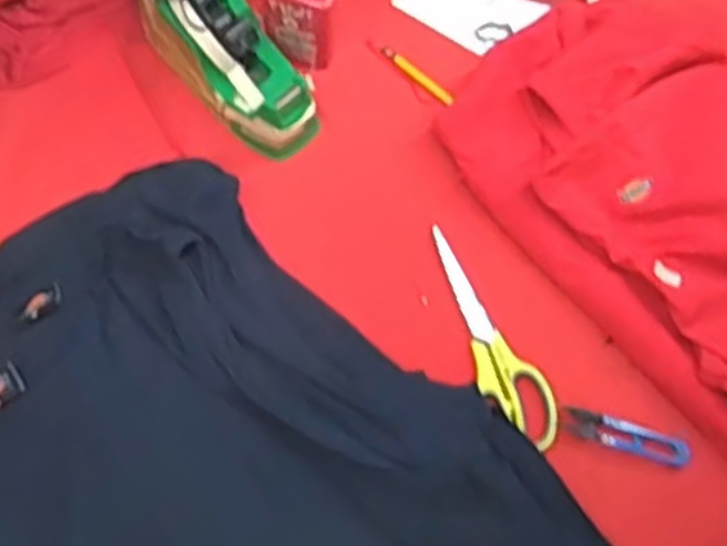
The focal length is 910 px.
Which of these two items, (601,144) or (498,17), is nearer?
(601,144)

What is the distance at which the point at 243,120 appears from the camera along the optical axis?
0.73 metres

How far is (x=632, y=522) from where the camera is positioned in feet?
2.25

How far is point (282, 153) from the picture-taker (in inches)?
29.63

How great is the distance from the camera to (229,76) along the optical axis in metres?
0.72

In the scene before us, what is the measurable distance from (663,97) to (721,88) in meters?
0.06

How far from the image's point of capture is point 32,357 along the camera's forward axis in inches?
26.38

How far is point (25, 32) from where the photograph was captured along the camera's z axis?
2.438 ft

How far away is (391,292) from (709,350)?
24.8 centimetres

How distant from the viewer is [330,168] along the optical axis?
0.77m

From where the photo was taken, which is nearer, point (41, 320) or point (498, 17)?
point (41, 320)

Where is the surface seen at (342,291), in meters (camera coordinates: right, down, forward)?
(-0.017, 0.015, 0.736)

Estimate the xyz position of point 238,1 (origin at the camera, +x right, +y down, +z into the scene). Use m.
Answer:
(-0.098, -0.212, 0.709)

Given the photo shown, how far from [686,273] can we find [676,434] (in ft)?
0.42

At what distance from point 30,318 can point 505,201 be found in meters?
0.38

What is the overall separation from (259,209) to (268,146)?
54mm

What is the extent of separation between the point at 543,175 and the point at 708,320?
16.9 cm

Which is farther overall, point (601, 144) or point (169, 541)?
point (601, 144)

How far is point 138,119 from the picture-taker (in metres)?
0.77

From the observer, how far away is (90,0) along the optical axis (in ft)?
2.51

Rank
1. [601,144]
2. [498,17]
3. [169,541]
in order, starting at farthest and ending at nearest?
[498,17] → [601,144] → [169,541]

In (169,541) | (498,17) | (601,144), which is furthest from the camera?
(498,17)

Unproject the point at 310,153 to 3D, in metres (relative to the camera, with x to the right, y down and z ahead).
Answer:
(-0.045, -0.101, 0.771)
